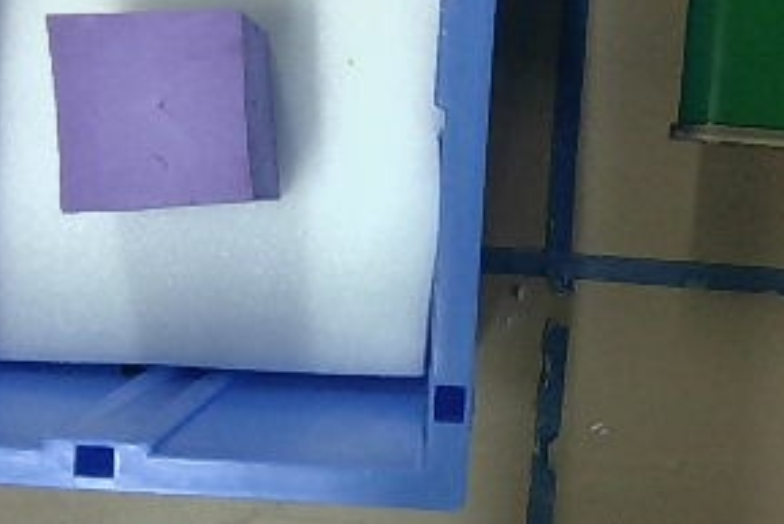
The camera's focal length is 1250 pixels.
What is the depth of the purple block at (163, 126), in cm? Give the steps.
Physical span ≈ 5.8 cm
Opposite edges: (156, 11), (169, 208)
Span in pixels = √((169 − 156)² + (208 − 11)²) = 197 px
Distance from the camera = focal length × physical span ÷ span in pixels = 1250 × 5.8 ÷ 197 = 36.8 cm
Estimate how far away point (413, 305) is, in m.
0.433
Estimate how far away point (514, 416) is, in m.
0.472
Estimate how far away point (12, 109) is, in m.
0.427
